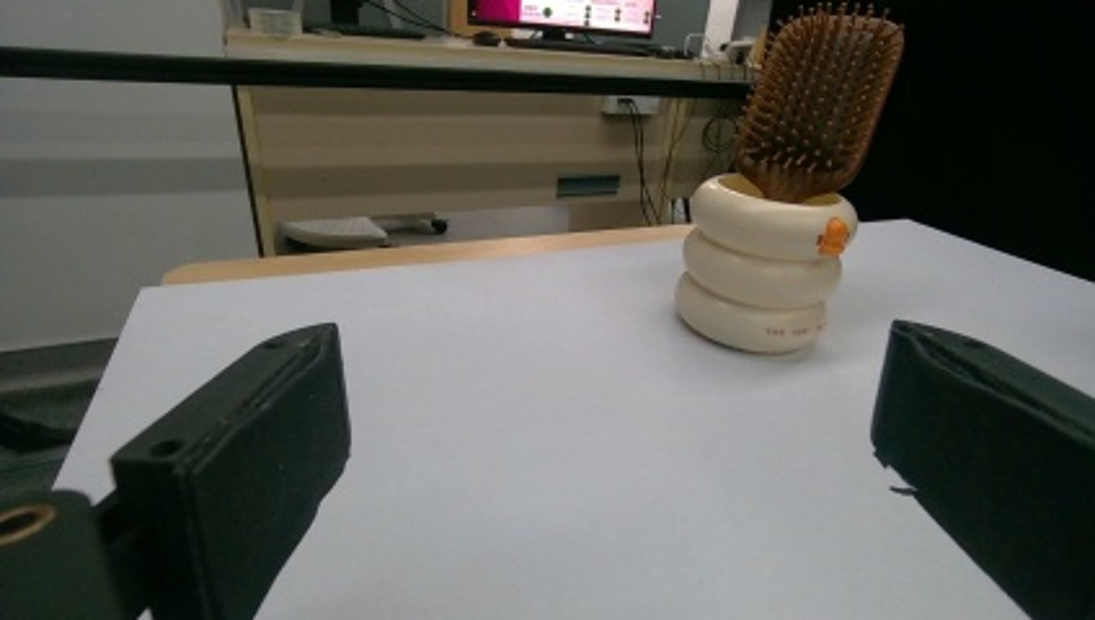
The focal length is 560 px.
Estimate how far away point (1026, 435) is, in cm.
6.6
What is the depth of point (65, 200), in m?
1.140
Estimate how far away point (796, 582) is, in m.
0.212
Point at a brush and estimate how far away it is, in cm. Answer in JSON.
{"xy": [819, 94], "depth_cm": 35.5}
